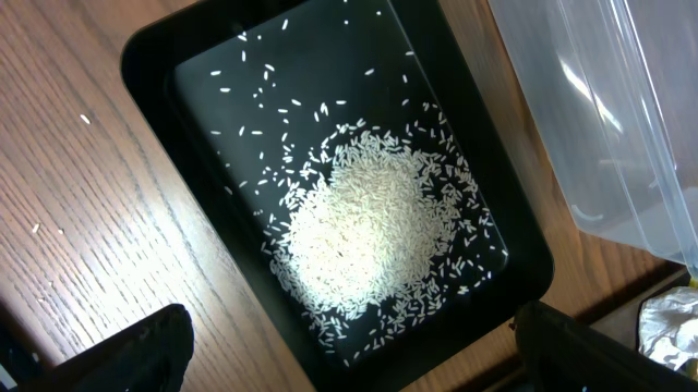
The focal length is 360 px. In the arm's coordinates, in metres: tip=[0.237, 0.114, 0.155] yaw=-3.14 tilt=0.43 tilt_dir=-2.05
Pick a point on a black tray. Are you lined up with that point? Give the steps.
Black tray: pixel (166, 77)
Where the gripper would land: (303, 226)
Error right in the picture ≈ -0.087 m
Error up in the picture ≈ 0.097 m
Picture right, in the arm's axes = (cos(yaw), sin(yaw)) = (cos(-3.14), sin(-3.14)) = (-1.000, -0.002)
Picture up, in the arm's axes = (-sin(yaw), cos(yaw)) = (0.002, -1.000)
Move = error right × picture right + error up × picture up = -0.087 × (-1.000, -0.002) + 0.097 × (0.002, -1.000) = (0.087, -0.097) m
New position = tip + move = (0.237, 0.114) + (0.087, -0.097) = (0.324, 0.017) m
Length of the move = √(0.087² + (-0.097)²) = 0.130 m
Lined up (within 0.02 m)? 0.130 ≥ 0.02, so no
